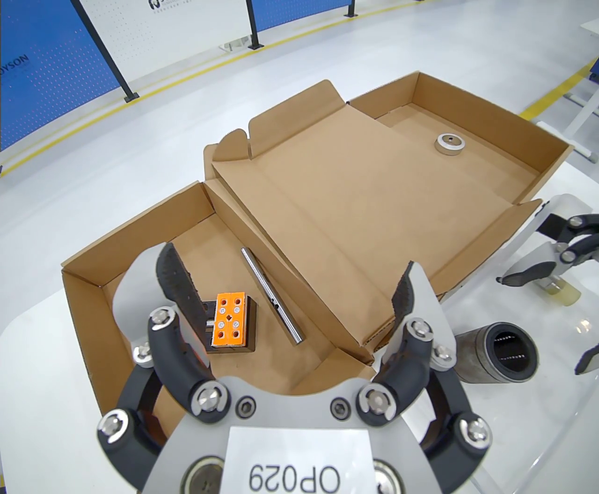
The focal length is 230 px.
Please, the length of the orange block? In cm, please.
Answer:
5.6 cm
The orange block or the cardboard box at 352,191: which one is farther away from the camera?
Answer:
the cardboard box
